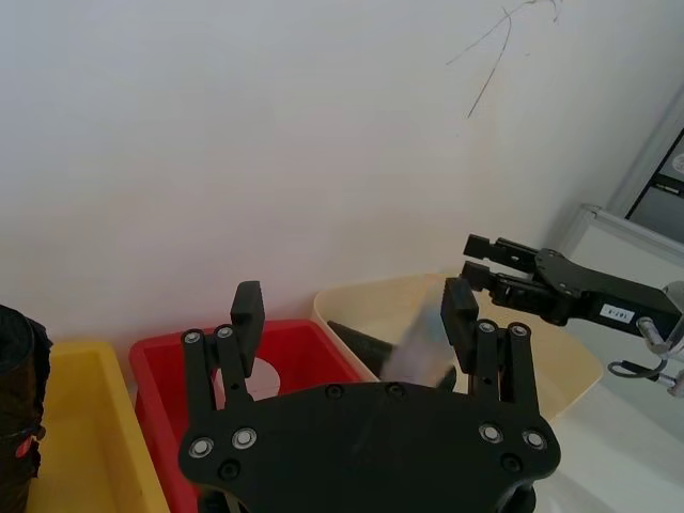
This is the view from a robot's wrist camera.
Estimate the camera's range to point column 96, row 432. Answer in inches. Format: JSON
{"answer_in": 13.0}
Estimate the camera's range to point column 266, row 377. Answer in inches. Format: JSON
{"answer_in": 13.6}
Estimate the camera's range to point column 406, row 189. Answer in inches. Format: JSON
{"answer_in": 19.8}
Estimate the camera's range to point column 113, row 329. Answer in inches. Format: JSON
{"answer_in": 13.1}
Estimate the camera's range to point column 96, row 154. Answer in inches. Format: JSON
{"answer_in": 10.3}
Estimate the camera's range to point column 501, row 355. Answer in inches. Format: JSON
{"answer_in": 5.5}
